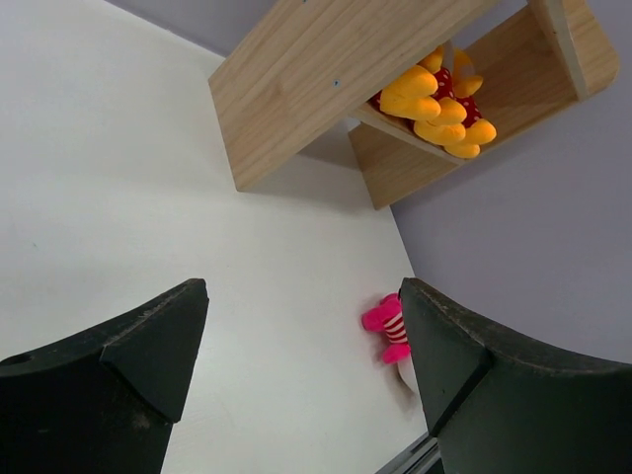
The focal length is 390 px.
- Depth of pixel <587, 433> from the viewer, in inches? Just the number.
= 2.0
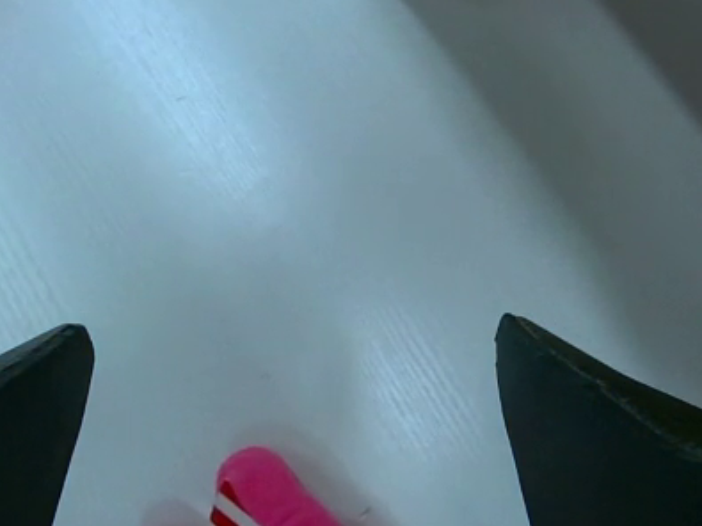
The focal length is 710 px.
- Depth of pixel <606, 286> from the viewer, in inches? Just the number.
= 16.1
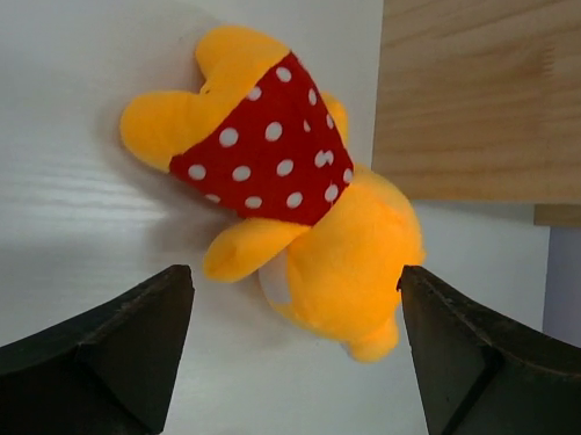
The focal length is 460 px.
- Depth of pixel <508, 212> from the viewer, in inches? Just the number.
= 22.1
